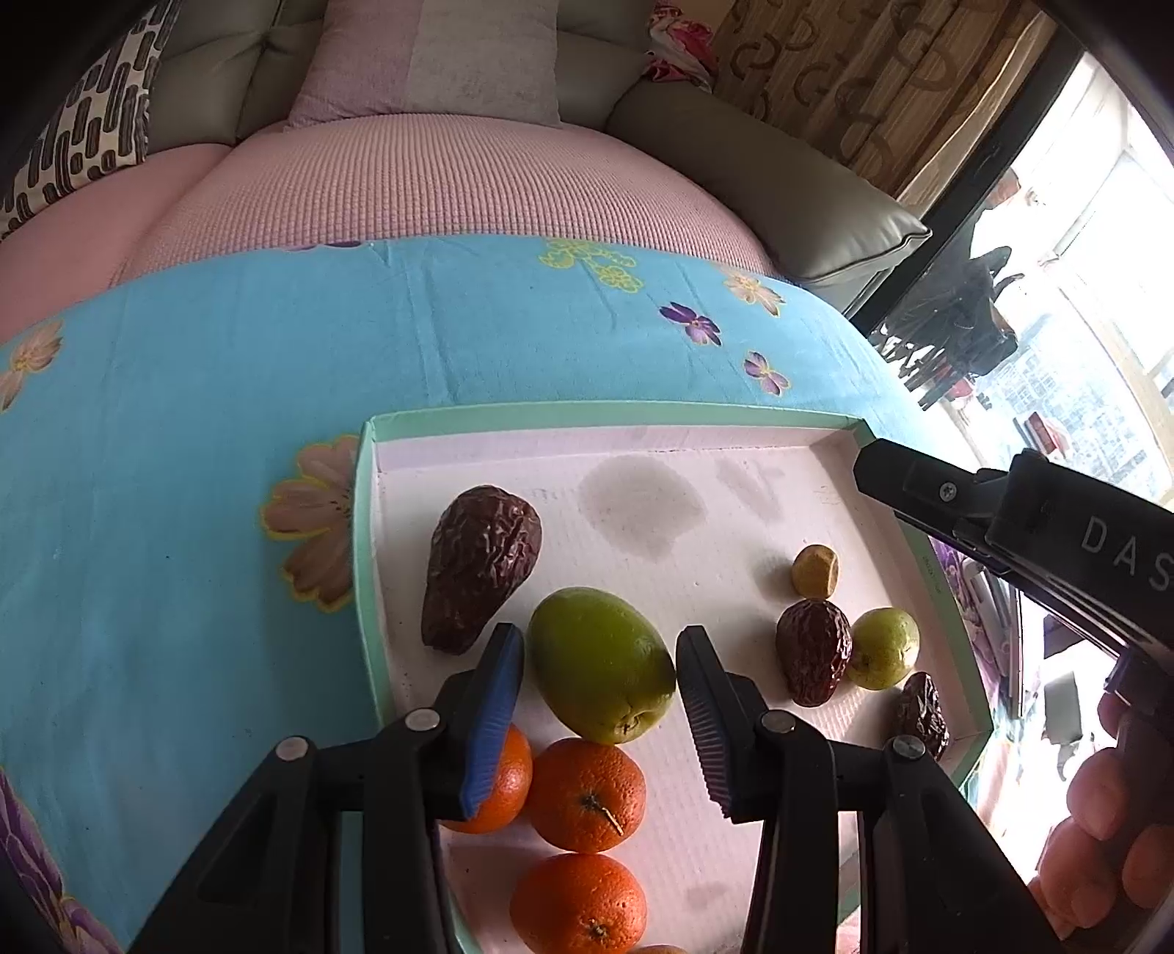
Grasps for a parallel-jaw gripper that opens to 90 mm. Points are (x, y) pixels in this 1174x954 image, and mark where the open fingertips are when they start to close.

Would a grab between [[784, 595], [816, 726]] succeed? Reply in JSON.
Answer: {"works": true}

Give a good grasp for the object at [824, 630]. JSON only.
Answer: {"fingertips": [[768, 572], [824, 749]]}

